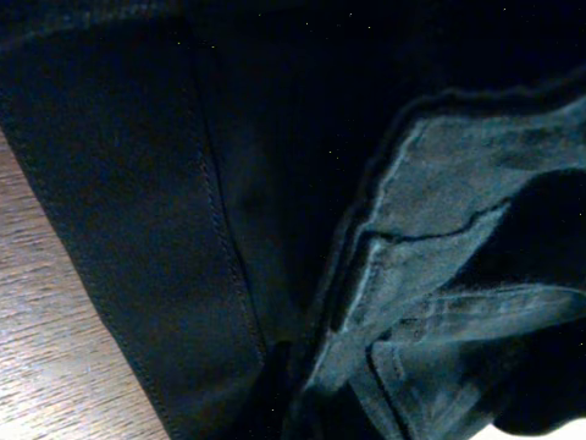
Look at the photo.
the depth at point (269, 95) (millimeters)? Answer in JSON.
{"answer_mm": 107}

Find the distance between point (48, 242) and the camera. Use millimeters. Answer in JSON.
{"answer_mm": 102}

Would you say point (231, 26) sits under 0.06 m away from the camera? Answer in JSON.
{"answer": false}

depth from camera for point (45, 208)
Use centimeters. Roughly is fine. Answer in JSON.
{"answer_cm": 10}

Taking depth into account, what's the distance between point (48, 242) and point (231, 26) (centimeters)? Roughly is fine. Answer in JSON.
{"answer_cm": 7}

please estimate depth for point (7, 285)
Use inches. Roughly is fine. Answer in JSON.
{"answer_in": 4}

